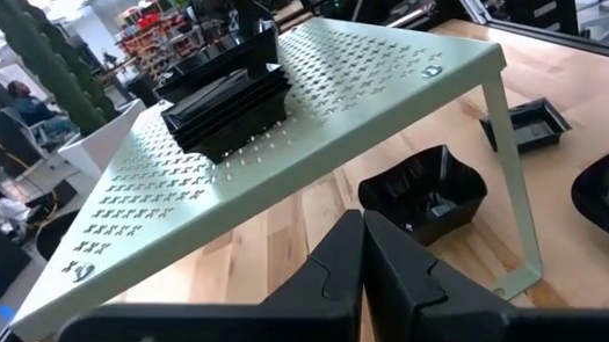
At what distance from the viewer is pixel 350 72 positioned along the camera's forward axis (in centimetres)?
22.4

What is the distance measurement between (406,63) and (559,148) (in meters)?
0.211

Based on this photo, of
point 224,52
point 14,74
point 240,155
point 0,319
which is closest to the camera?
point 240,155

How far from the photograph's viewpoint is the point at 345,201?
1.329 ft

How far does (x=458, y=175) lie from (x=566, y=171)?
89 mm

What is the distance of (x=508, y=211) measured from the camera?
28.8 centimetres

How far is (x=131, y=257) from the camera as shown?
16.8cm

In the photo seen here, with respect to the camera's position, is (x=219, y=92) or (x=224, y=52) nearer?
(x=219, y=92)

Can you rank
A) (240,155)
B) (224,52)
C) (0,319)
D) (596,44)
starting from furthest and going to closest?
1. (0,319)
2. (596,44)
3. (224,52)
4. (240,155)

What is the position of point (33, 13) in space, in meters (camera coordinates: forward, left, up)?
(0.583, 0.402, 0.235)

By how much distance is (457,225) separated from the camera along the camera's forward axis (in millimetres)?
295

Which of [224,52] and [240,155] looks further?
[224,52]

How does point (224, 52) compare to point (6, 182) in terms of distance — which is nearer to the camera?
point (224, 52)

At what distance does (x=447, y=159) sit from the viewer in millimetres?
310

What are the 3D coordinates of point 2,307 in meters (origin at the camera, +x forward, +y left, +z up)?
(3.039, 2.286, -1.042)

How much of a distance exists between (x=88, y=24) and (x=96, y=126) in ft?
13.114

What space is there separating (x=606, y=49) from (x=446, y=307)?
492mm

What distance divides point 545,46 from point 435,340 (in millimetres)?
545

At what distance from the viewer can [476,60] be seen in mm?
163

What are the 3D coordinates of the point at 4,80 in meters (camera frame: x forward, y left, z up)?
(3.837, 2.902, 0.879)

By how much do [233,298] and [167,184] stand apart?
0.194 metres

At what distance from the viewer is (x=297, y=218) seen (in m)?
0.424

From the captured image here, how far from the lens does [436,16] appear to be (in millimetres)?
732
